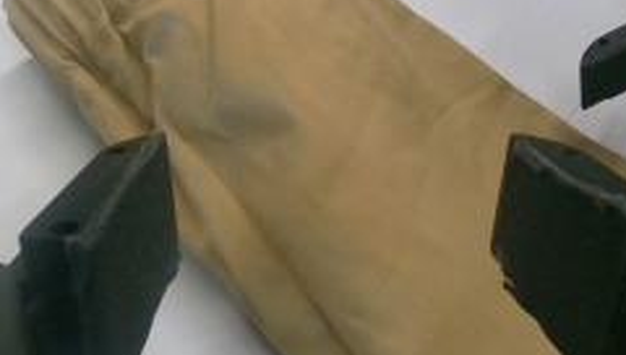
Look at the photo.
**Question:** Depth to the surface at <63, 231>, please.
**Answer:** approximately 7.6 centimeters

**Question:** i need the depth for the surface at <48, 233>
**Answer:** approximately 7.3 centimeters

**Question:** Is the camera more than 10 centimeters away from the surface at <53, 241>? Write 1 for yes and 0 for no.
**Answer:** 0

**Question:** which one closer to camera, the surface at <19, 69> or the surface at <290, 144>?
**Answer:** the surface at <290, 144>

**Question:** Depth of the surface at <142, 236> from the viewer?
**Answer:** approximately 9.3 centimeters

